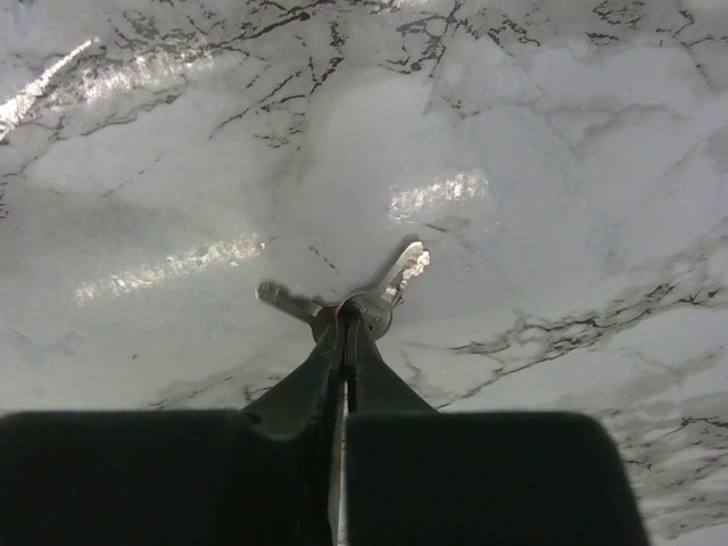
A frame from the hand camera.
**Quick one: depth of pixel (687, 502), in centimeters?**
Approx. 22.1cm.

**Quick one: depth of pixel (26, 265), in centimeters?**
Approx. 13.6cm.

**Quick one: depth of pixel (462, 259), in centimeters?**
Approx. 14.8cm.

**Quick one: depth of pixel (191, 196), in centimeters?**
Approx. 13.1cm.

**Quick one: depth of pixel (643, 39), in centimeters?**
Approx. 12.2cm.

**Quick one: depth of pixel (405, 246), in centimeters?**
Approx. 14.4cm.

